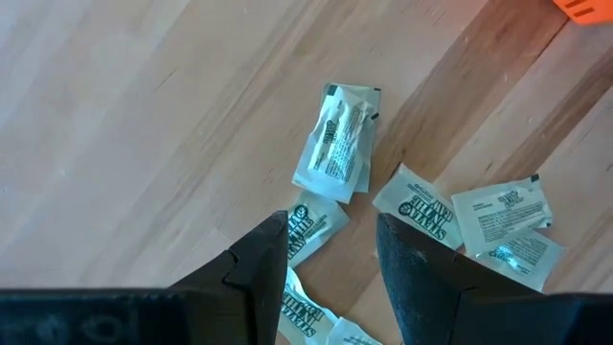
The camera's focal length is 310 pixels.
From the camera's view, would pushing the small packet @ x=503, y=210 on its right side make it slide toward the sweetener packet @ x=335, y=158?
yes
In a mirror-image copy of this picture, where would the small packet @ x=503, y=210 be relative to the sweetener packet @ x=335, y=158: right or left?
left
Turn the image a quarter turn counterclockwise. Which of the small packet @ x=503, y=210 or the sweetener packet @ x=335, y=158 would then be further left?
the sweetener packet
